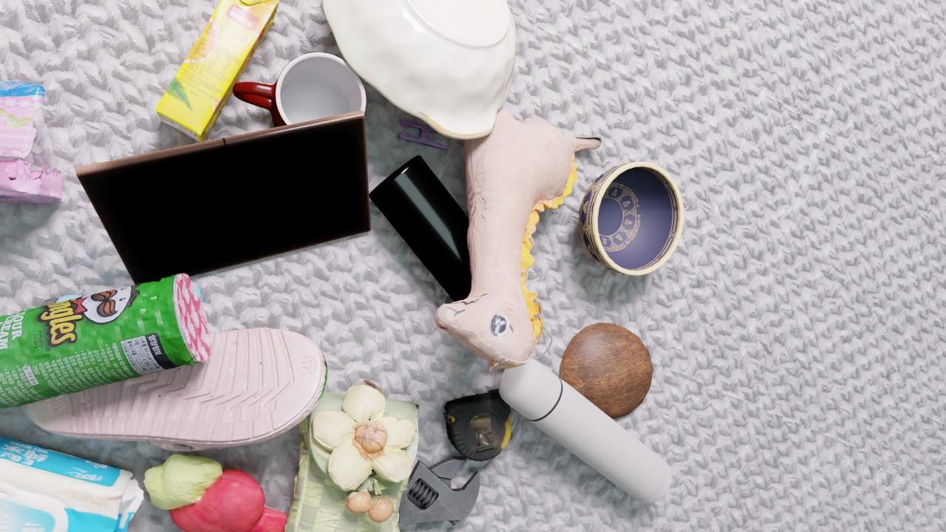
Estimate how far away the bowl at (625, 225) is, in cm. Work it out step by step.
Opposite edges: (631, 162), (631, 275)
True size parallel to the image plane ≈ 11.6 cm
Size in the image = 275 - 162 = 113 px
Focal length ≈ 680 px
Distance = focal length · true size / size in the image = 680 · 11.6 / 113 = 69.8 cm
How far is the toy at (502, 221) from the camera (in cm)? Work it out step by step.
Opposite edges: (540, 119), (467, 347)
True size parallel to the image plane ≈ 21.9 cm
Size in the image = √((540 - 467)² + (347 - 119)²) = 239 px
Distance = focal length · true size / size in the image = 680 · 21.9 / 239 = 62.3 cm
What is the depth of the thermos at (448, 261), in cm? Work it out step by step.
Opposite edges: (370, 193), (541, 334)
True size parallel to the image plane ≈ 21.3 cm
Size in the image = √((541 - 370)² + (334 - 193)²) = 222 px
Distance = focal length · true size / size in the image = 680 · 21.3 / 222 = 65.2 cm
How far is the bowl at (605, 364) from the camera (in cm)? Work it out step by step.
Opposite edges: (572, 337), (646, 395)
True size parallel to the image plane ≈ 10.0 cm
Size in the image = √((646 - 572)² + (395 - 337)²) = 94 px
Distance = focal length · true size / size in the image = 680 · 10.0 / 94 = 72.3 cm
